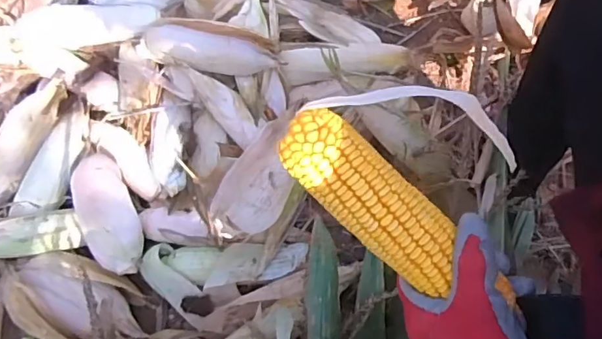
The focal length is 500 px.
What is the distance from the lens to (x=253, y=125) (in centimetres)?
77.3

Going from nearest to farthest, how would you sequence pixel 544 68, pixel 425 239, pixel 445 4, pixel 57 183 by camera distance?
1. pixel 425 239
2. pixel 544 68
3. pixel 57 183
4. pixel 445 4

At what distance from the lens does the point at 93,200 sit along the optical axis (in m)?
0.723

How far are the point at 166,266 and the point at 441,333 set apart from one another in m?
0.499

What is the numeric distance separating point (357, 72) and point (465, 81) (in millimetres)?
218

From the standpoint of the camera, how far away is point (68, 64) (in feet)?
3.179

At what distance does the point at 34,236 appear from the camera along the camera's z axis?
2.459 feet

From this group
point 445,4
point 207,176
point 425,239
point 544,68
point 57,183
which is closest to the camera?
point 425,239

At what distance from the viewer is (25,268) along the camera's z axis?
2.474 feet

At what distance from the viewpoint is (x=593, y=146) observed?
0.553 m

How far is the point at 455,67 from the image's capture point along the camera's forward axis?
0.900 metres

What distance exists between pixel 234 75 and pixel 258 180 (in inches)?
7.03

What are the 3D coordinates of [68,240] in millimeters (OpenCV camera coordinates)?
(-333, 102, 776)

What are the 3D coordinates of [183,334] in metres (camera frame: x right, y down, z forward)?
(-0.152, 0.218, 0.690)

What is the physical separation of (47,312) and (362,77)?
21.84 inches

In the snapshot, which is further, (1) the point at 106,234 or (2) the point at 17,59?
(2) the point at 17,59

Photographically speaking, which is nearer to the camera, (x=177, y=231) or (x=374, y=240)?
(x=374, y=240)

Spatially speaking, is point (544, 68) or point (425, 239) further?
point (544, 68)

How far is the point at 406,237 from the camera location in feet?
1.063

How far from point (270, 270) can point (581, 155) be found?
0.434 m

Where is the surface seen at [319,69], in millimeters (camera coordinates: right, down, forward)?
(33, -170, 848)

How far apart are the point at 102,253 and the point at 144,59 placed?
0.339 metres

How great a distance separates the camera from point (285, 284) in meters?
0.672
